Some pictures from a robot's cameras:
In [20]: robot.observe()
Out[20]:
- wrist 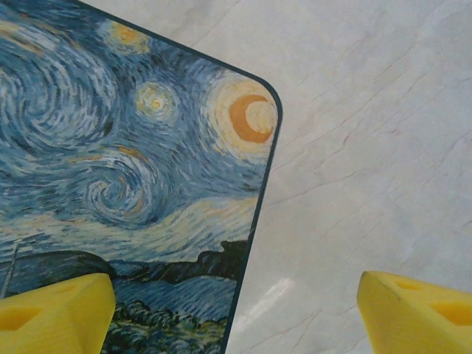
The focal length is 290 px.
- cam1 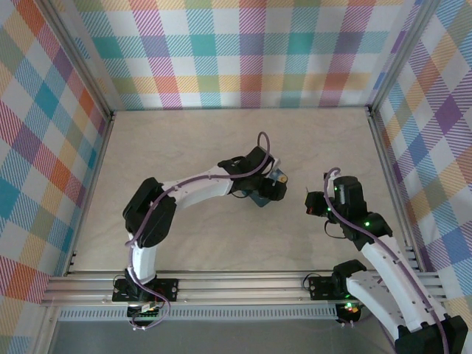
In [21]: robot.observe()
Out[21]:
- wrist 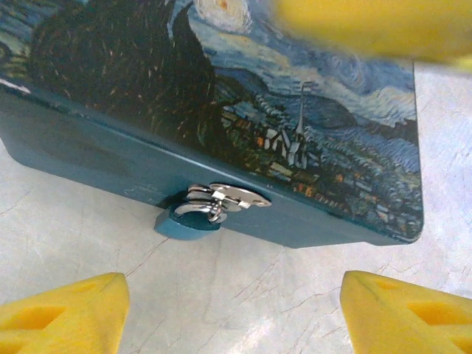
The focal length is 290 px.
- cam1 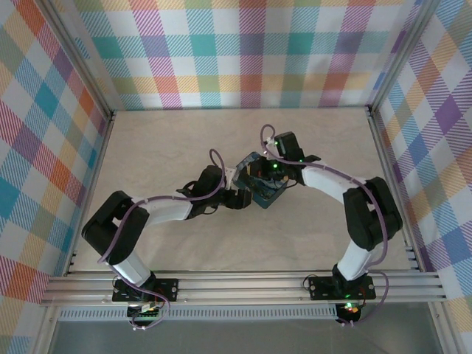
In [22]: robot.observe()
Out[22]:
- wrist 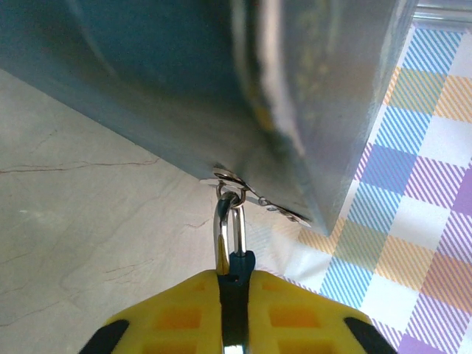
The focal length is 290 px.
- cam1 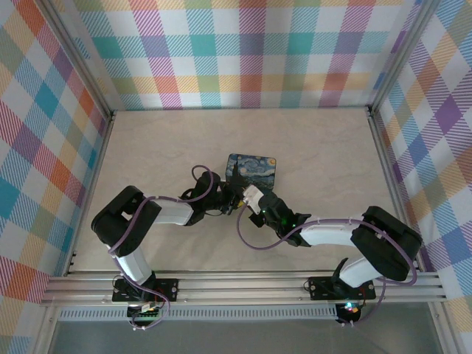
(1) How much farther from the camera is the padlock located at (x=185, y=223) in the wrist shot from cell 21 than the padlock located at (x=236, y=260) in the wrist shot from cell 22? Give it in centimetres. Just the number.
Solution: 3.4
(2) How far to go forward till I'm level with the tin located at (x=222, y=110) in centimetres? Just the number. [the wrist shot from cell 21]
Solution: 2.1
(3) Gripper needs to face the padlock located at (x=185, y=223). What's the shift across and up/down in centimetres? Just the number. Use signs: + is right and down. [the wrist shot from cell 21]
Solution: (-2.0, -0.1)
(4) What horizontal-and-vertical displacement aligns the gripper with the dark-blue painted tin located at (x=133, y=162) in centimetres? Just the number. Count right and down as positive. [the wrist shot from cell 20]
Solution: (-3.4, -3.4)
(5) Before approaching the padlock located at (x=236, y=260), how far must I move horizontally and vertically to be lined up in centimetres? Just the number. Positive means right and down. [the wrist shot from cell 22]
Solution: (0.1, -1.1)
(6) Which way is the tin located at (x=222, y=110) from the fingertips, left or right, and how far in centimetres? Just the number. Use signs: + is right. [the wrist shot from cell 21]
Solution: -0.4
